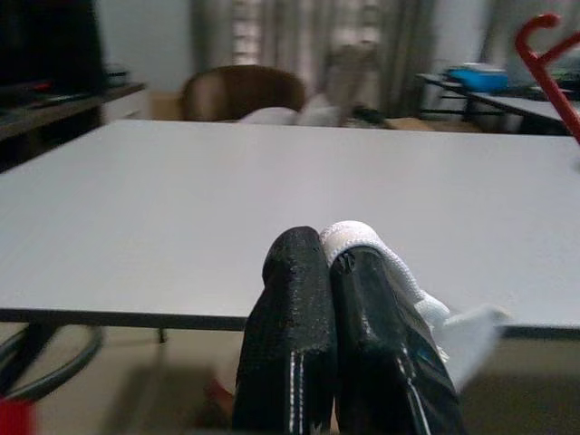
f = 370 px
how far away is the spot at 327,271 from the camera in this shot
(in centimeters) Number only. 7.7
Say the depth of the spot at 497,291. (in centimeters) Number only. 32.1
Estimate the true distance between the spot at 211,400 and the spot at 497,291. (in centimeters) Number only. 83.1
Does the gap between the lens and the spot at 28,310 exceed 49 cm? no
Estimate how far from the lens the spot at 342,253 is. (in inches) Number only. 3.2
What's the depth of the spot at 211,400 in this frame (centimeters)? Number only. 94.0
